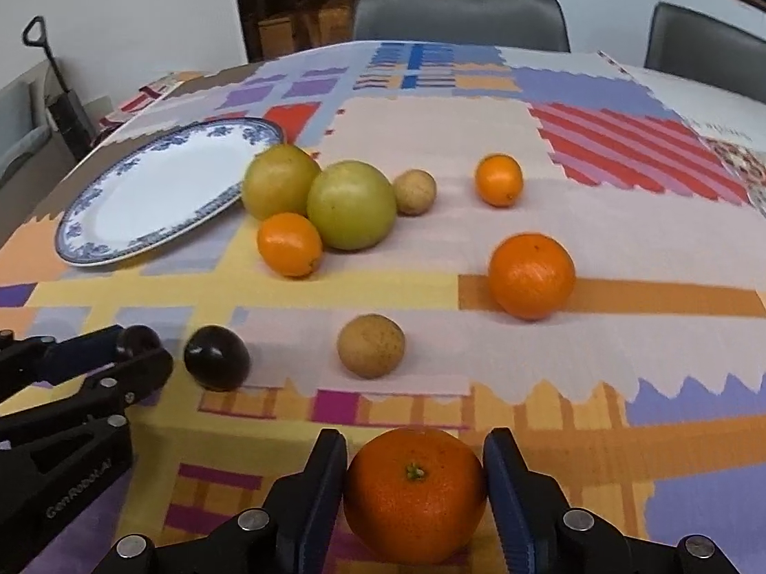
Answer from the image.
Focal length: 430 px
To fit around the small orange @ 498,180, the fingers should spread 3.1 cm.
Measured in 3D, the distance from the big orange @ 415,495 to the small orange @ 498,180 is 19.7 cm.
